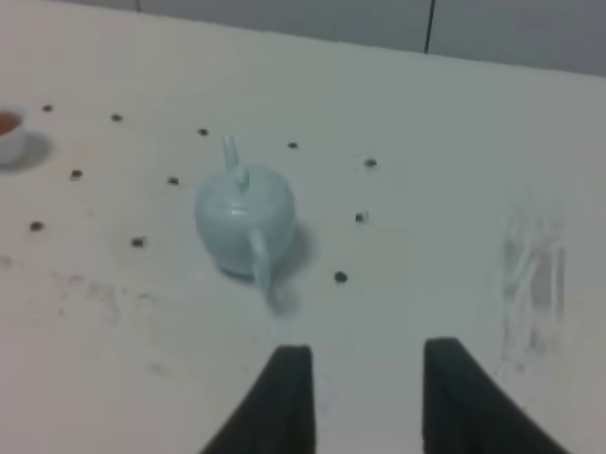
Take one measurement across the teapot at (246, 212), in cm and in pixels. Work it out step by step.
Real size ~ 7.8 cm
Edges: (220, 267), (268, 168)
Size in pixels = sqrt((268 - 220)**2 + (267 - 168)**2) = 110 px
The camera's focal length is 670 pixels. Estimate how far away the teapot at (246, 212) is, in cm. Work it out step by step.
Depth = focal length * real size / size in pixels = 670 * 7.8 / 110 = 47.5 cm
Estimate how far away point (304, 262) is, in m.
0.502
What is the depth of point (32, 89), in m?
0.671
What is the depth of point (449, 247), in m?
0.516
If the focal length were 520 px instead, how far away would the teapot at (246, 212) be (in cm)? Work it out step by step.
Depth = focal length * real size / size in pixels = 520 * 7.8 / 110 = 36.9 cm
